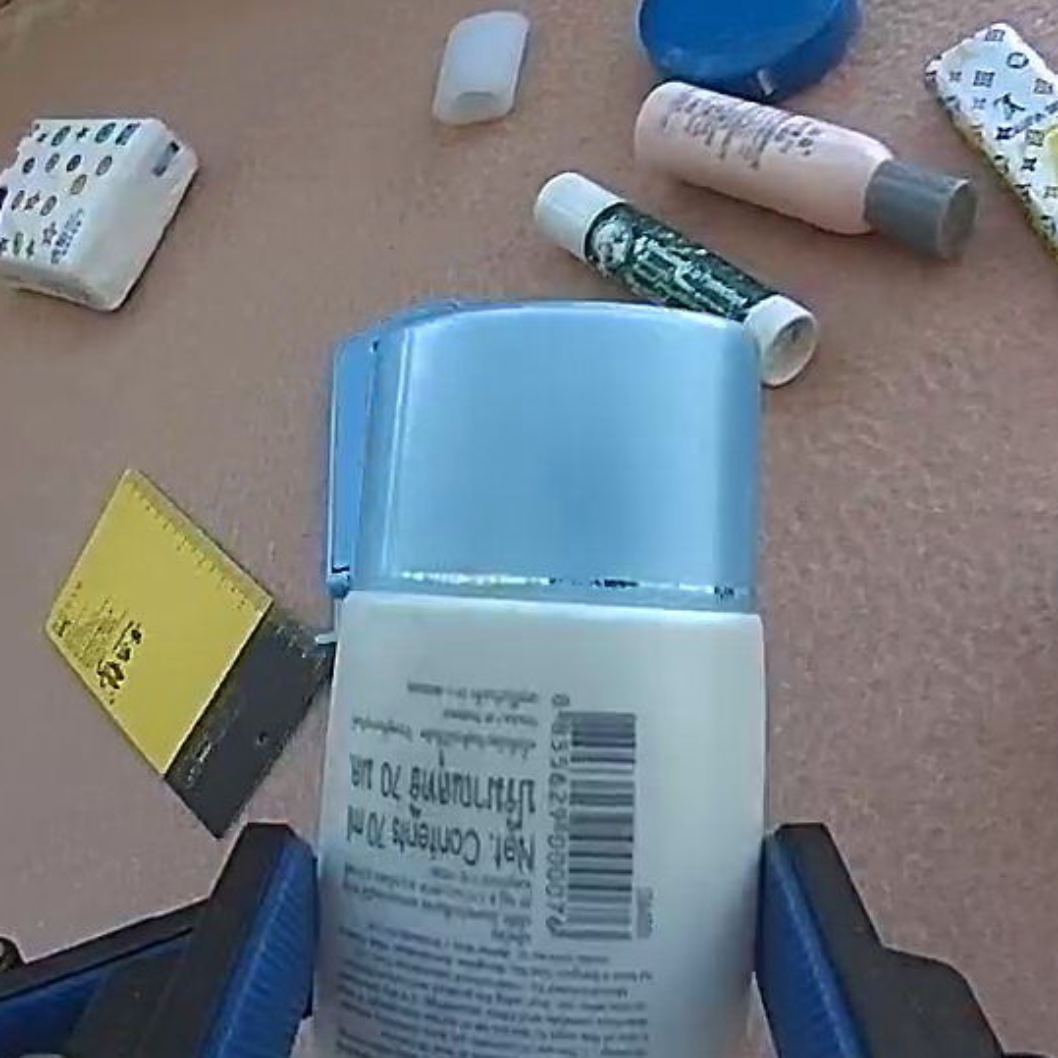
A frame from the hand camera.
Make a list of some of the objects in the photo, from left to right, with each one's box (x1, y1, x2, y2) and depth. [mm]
1. yellow sticky note pad: [45, 469, 273, 777], 289 mm
2. pink bottle: [634, 82, 976, 259], 216 mm

